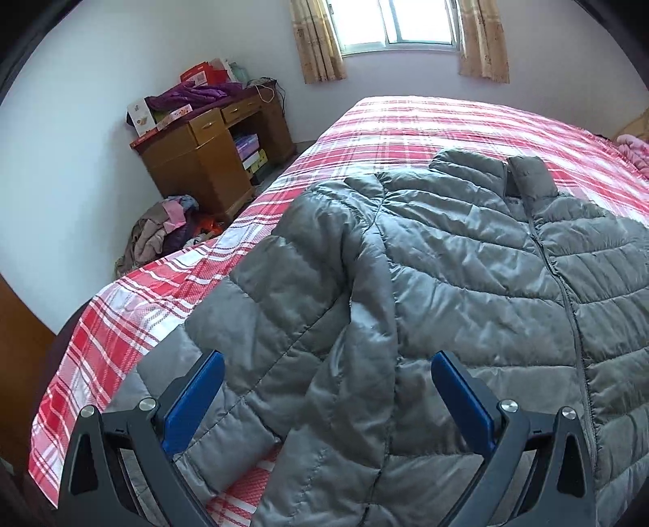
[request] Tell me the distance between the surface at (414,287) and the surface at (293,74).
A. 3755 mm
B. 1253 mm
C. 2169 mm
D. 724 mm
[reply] C
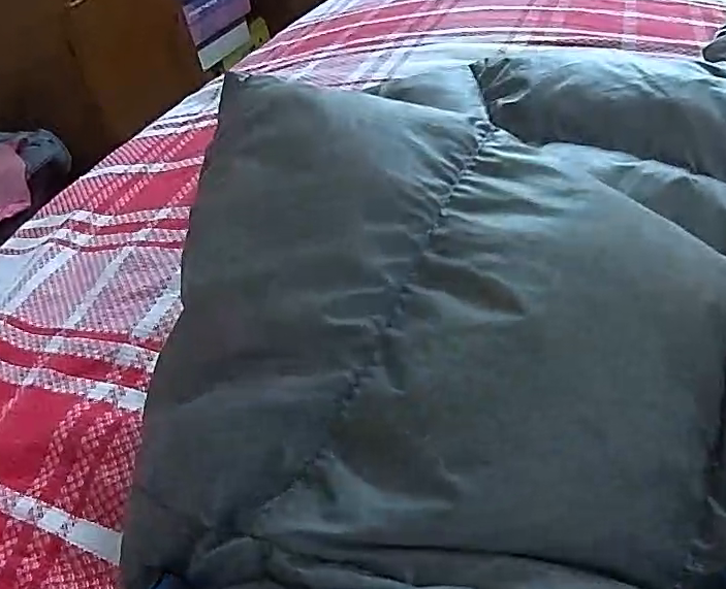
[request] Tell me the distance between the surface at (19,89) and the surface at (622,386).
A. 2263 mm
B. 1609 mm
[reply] B
